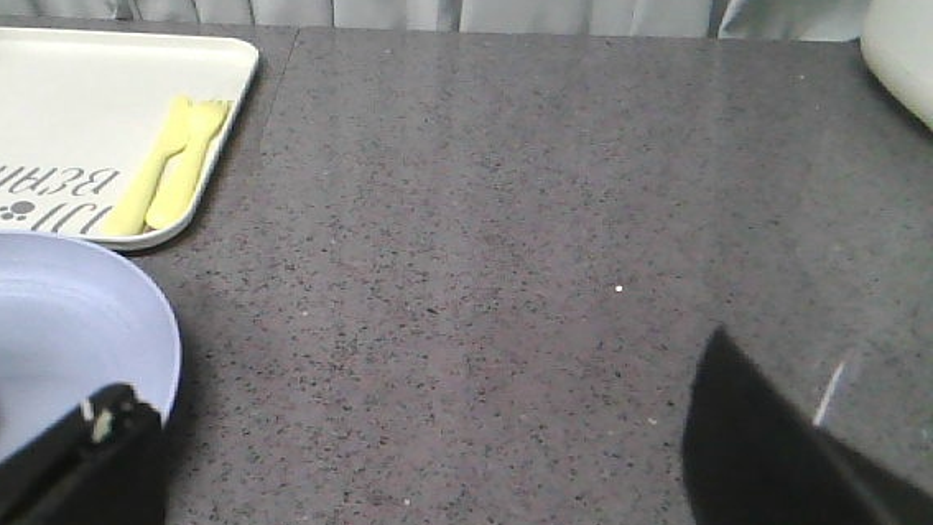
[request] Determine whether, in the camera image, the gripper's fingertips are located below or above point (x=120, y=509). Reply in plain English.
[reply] In the camera image, the gripper's fingertips are above point (x=120, y=509).
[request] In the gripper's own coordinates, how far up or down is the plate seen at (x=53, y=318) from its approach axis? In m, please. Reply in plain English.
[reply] In gripper coordinates, the vertical correction needed to align with the plate seen at (x=53, y=318) is 0.126 metres down.
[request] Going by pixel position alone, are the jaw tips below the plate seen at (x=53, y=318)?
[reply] Yes.
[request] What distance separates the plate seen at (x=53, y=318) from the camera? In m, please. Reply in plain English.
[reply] The plate seen at (x=53, y=318) sits about 0.417 metres away.
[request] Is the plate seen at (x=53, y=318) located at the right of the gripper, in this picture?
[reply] no
